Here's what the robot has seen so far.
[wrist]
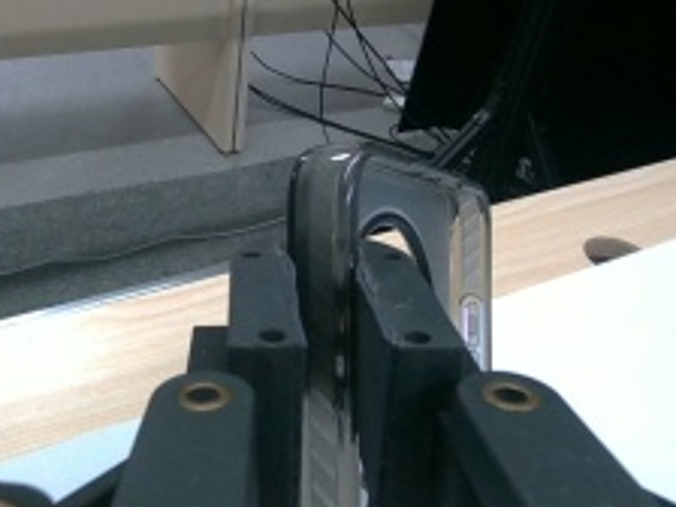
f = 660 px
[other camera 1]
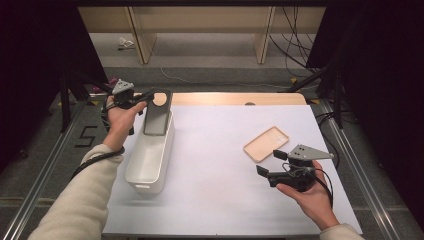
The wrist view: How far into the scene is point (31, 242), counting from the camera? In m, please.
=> Point (31, 242) sits about 1.40 m away.
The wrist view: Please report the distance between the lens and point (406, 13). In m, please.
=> Its depth is about 1.79 m.
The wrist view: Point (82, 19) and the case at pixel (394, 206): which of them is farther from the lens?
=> Point (82, 19) is further away.
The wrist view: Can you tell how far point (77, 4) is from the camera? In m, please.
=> Roughly 1.37 m from the viewpoint.
